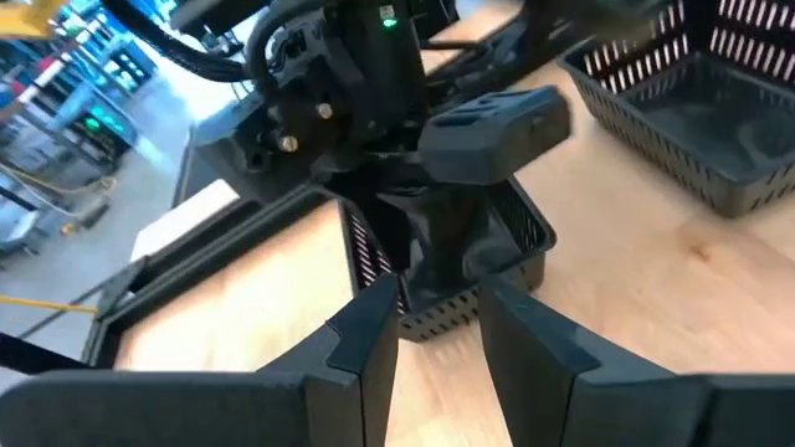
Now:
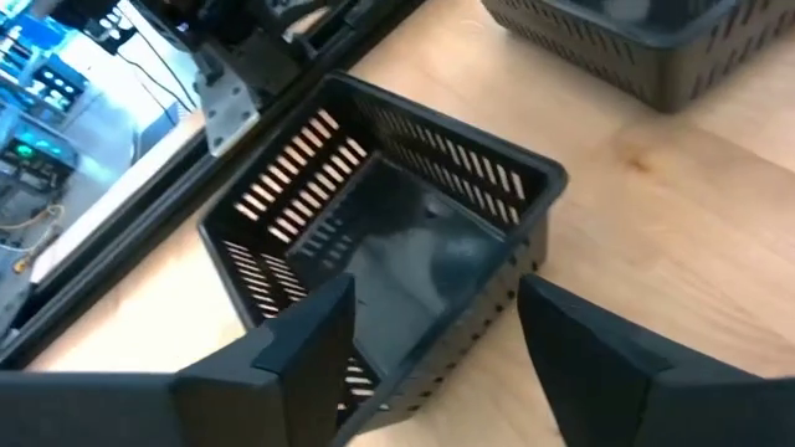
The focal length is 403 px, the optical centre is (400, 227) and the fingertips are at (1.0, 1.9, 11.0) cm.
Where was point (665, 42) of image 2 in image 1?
[735, 174]
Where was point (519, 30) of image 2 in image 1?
[606, 122]
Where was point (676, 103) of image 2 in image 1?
[738, 212]
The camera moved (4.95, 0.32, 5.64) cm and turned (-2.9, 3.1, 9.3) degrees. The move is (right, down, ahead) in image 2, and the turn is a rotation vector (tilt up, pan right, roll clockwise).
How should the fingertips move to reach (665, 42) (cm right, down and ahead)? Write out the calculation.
Same point in image 1: (735, 174)
Lens distortion: small
Corrected for the turn = (735, 174) rotated by (2.9, -3.1, -9.3) degrees = (689, 106)
Disparity in y = 106 - 42 = 64 px
Pixels from centre = 106 - 227 = -121 px
Depth = (focal length * move down - pixels from centre * move ahead) / disparity = (403 * 0.32 - (-121) * 5.64) / 64 = (128.96 - (-682.44)) / 64 = 811.4 / 64 = 12.7 cm
Right of the camera ~ 8.5 cm
Down from the camera ~ -5.9 cm
From the fingertips = (right, down, depth) - fingertips = (8.5, -5.9, 12.7) - (1.0, 1.9, 11.0) = (7.5, -7.8, 1.7) cm
Between the fingers? no
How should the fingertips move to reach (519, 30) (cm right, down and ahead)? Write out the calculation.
Same point in image 1: (606, 122)
Lens distortion: small
Corrected for the turn = (606, 122) rotated by (2.9, -3.1, -9.3) degrees = (561, 73)
Disparity in y = 73 - 30 = 43 px
Pixels from centre = 73 - 227 = -154 px
Depth = (focal length * move down - pixels from centre * move ahead) / disparity = (403 * 0.32 - (-154) * 5.64) / 43 = (128.96 - (-868.56)) / 43 = 997.52 / 43 = 23.2 cm
Right of the camera ~ 6.9 cm
Down from the camera ~ -11.5 cm
From the fingertips = (right, down, depth) - fingertips = (6.9, -11.5, 23.2) - (1.0, 1.9, 11.0) = (5.9, -13.4, 12.2) cm
Between the fingers? no
